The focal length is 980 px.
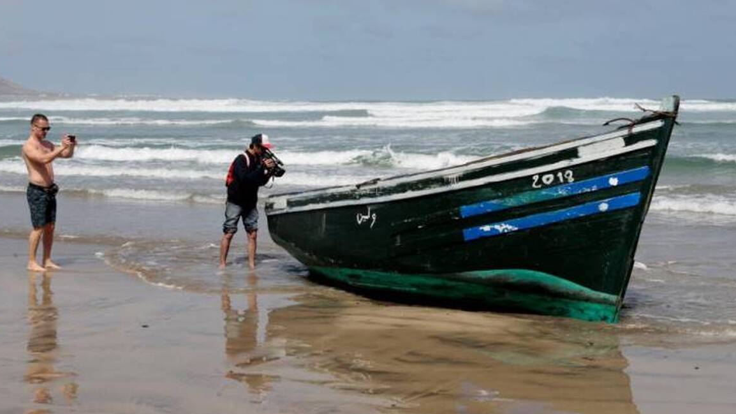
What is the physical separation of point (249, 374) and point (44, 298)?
2837mm

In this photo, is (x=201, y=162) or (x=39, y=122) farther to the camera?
(x=201, y=162)

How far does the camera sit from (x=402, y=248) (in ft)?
24.5

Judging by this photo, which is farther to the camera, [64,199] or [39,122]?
[64,199]

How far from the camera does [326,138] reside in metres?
30.6

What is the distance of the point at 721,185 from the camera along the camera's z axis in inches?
644

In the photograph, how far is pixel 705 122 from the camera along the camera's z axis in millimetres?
35623

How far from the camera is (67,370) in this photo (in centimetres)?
529

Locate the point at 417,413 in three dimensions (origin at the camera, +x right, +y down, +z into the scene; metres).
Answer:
(0.23, 0.98, 4.62)

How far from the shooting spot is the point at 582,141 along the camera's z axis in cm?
649

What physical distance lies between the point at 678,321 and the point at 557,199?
4.21 feet

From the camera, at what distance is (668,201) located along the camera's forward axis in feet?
47.1

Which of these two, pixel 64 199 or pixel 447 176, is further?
pixel 64 199

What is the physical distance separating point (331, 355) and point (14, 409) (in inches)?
75.1

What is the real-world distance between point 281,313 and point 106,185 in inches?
420

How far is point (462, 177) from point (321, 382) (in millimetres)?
2325

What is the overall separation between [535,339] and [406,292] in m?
1.56

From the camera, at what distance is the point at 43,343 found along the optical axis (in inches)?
234

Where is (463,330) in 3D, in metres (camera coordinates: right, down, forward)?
(0.64, 0.83, 6.52)

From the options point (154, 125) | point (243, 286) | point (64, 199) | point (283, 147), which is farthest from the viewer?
point (154, 125)

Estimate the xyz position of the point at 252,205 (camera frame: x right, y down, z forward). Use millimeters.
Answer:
(-1058, -12, 8987)

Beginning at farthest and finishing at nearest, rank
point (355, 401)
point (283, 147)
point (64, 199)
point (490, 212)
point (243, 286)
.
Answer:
1. point (283, 147)
2. point (64, 199)
3. point (243, 286)
4. point (490, 212)
5. point (355, 401)

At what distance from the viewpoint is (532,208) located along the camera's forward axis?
22.3 ft
